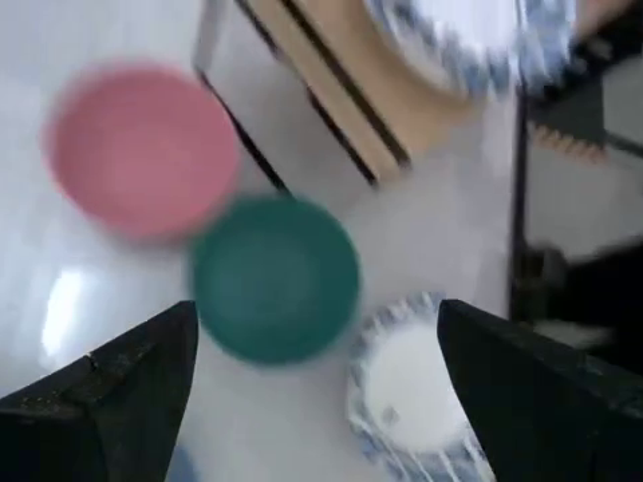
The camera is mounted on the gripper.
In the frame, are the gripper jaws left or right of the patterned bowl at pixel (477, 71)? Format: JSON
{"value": "left"}
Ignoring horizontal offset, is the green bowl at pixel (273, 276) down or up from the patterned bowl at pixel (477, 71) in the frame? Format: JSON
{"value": "down"}
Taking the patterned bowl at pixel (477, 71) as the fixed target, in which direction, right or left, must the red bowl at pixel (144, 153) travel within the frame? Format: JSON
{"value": "right"}
